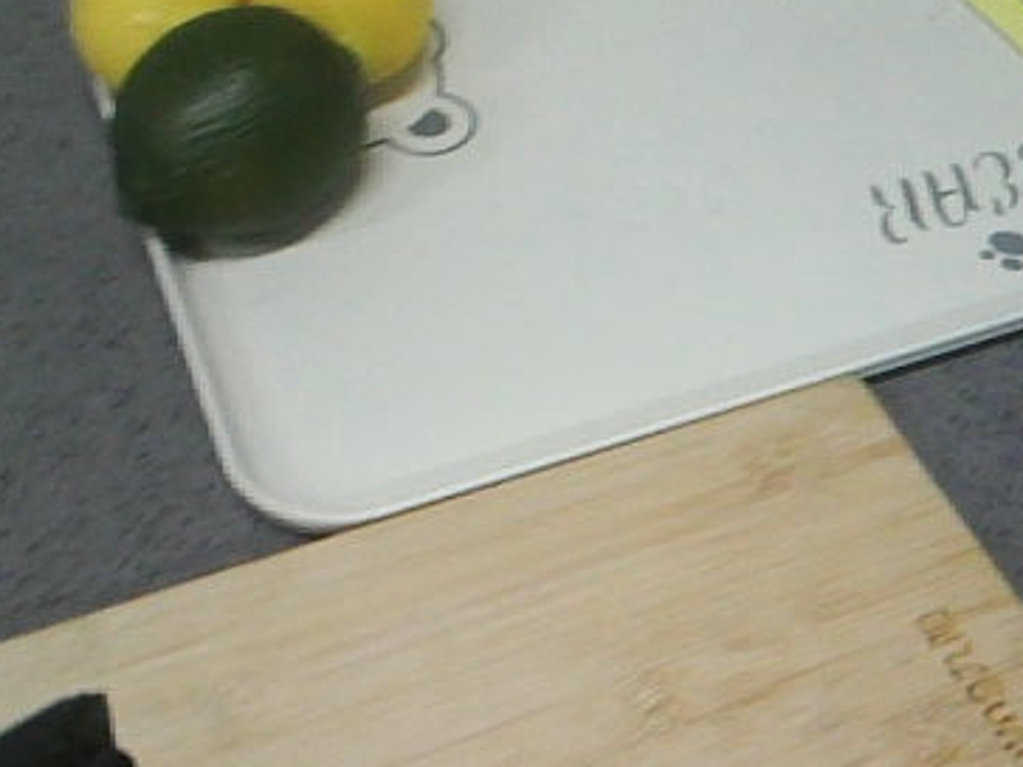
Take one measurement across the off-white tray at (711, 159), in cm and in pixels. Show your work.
Real size ≈ 32.5 cm
Edges: (167, 296), (1011, 49)
Size in pixels = sqrt((1011 - 167)^2 + (296 - 49)^2) = 879 px
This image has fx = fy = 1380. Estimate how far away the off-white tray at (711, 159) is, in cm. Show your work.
Depth = focal length * real size / size in pixels = 1380 * 32.5 / 879 = 51.0 cm
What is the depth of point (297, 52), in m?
0.426
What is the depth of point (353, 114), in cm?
44.5
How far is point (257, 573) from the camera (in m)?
0.368
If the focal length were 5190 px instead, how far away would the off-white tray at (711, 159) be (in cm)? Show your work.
Depth = focal length * real size / size in pixels = 5190 * 32.5 / 879 = 191.9 cm
